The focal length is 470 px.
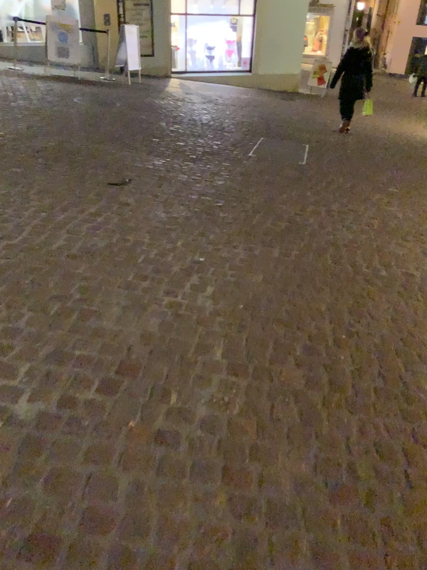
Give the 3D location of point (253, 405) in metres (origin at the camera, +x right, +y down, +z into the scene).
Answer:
(0.15, 0.46, 1.71)

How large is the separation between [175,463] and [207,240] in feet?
5.75

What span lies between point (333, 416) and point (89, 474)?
0.87m

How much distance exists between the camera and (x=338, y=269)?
9.33 feet

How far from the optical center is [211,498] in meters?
1.35

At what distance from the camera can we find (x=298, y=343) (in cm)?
210

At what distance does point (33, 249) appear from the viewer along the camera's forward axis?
2.64 m

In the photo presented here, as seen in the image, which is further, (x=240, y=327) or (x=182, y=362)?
(x=240, y=327)

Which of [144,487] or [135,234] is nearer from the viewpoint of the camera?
[144,487]

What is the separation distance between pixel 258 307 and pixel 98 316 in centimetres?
78

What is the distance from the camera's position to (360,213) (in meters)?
3.88

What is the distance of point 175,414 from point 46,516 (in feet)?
1.71

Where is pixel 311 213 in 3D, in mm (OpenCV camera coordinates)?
(784, -516, 3732)

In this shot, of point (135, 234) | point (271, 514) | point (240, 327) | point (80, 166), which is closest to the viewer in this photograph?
point (271, 514)

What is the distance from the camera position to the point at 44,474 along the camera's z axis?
4.49 feet

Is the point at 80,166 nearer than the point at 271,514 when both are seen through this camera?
No

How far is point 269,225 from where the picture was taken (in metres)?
3.38

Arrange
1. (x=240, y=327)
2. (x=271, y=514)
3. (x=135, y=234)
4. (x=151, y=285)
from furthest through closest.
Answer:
(x=135, y=234)
(x=151, y=285)
(x=240, y=327)
(x=271, y=514)

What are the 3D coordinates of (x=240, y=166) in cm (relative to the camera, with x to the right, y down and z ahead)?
(28, -112, 471)

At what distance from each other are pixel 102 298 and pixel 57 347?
418mm

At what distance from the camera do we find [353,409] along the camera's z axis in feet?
5.76

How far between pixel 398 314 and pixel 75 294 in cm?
164

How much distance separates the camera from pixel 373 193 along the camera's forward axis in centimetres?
445
